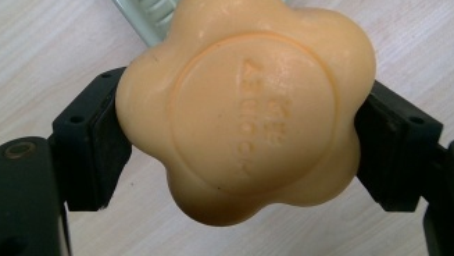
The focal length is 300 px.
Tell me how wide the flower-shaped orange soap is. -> 0.066 m
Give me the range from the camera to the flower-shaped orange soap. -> 0.068 m
